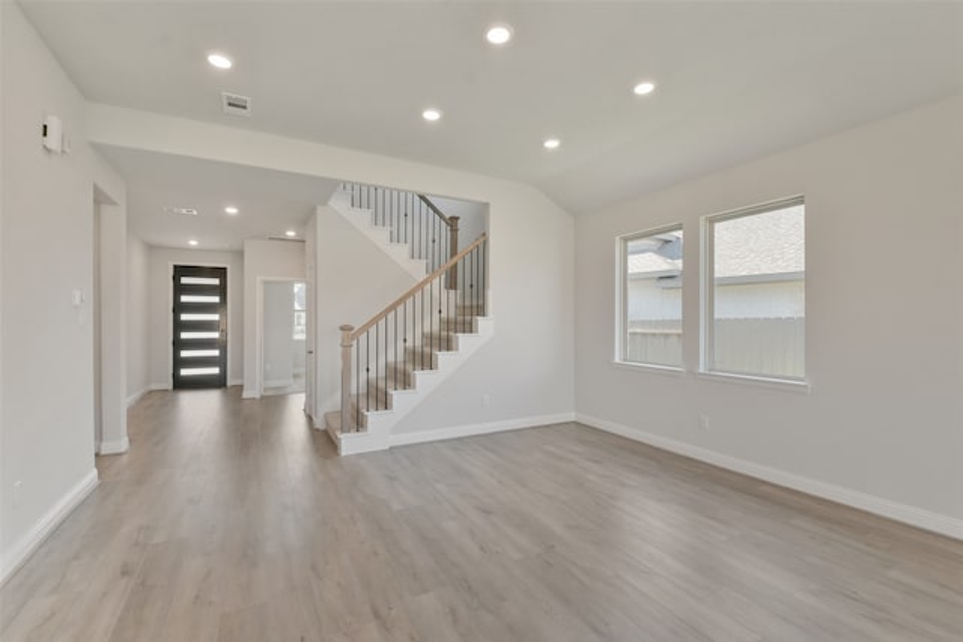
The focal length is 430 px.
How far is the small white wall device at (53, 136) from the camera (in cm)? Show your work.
Edge pixels: (52, 115), (52, 152)
Real size ≈ 21.9 cm
Size in pixels = 152 − 115 = 37 px
Distance = focal length × real size / size in pixels = 430 × 21.9 / 37 = 254.5 cm
